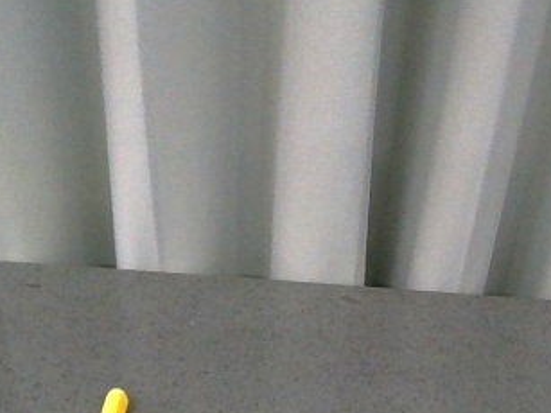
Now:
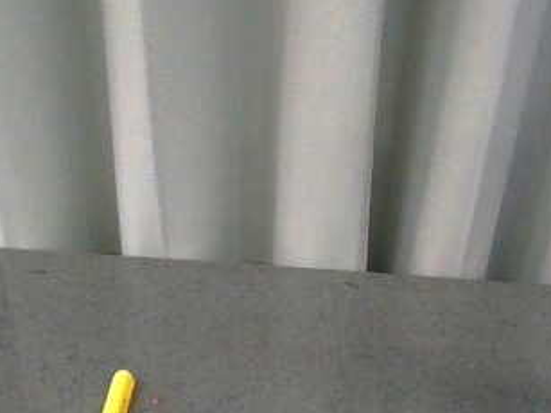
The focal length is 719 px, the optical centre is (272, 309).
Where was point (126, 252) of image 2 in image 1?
[121, 265]
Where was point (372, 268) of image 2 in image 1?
[370, 282]
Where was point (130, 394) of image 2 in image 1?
[123, 412]
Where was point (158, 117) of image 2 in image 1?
[154, 130]
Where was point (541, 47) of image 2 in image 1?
[541, 61]
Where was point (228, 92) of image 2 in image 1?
[225, 104]
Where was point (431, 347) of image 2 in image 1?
[430, 364]
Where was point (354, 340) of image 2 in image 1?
[352, 356]
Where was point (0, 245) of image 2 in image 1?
out of view
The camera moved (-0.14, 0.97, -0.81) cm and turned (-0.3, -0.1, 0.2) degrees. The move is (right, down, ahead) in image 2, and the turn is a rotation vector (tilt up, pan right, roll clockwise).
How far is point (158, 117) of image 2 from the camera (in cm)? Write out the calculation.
In image 1: (154, 130)
Lens distortion: small
Corrected for the turn = (154, 130) rotated by (0.3, 0.1, -0.2) degrees = (155, 126)
Parallax in y = 126 - 117 = 9 px, too small to triangulate
Depth: about 59.2 cm
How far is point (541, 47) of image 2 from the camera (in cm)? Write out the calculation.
In image 1: (541, 61)
Lens distortion: small
Corrected for the turn = (541, 61) rotated by (0.3, 0.1, -0.2) degrees = (542, 56)
Parallax in y = 56 - 47 = 9 px, too small to triangulate
Depth: about 58.1 cm
